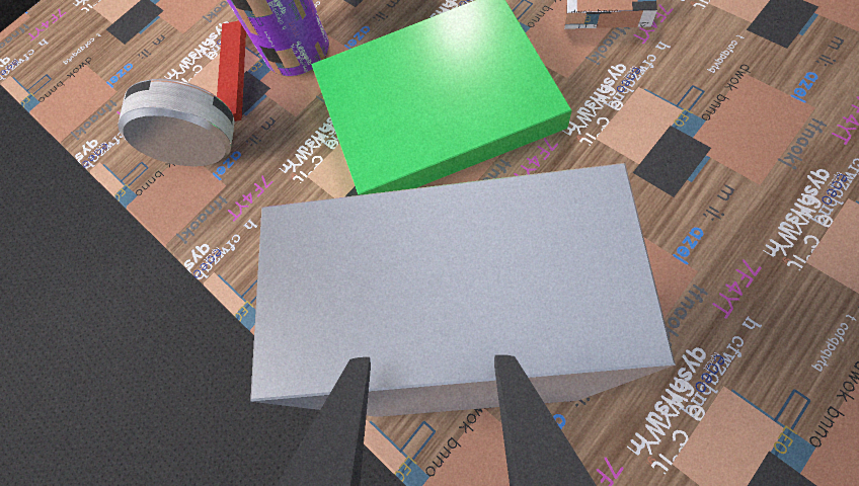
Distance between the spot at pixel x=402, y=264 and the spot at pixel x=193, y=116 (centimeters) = 29
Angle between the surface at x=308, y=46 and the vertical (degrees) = 0
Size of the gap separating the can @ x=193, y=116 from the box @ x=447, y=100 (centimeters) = 8
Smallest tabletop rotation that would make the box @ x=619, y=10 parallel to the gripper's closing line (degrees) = 6
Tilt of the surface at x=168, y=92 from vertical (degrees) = 68
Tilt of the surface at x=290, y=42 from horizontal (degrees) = 90
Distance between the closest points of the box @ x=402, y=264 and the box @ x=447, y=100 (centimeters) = 9
